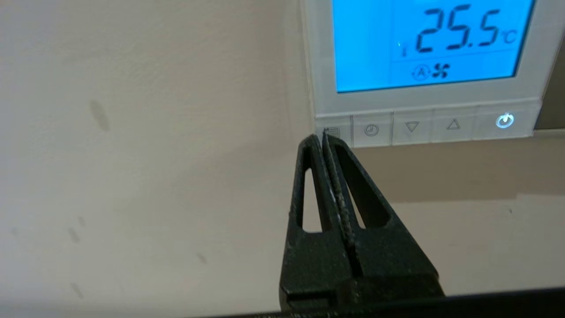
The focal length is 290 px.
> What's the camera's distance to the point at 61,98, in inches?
Maybe 5.6 in.
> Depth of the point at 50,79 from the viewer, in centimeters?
I'd estimate 13.8 cm.
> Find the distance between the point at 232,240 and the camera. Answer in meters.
Its depth is about 0.174 m.
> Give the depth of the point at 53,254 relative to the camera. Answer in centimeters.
That's 20.3 cm.
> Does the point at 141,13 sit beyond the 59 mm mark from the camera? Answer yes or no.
yes
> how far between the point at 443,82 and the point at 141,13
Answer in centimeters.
I get 12.3 cm.
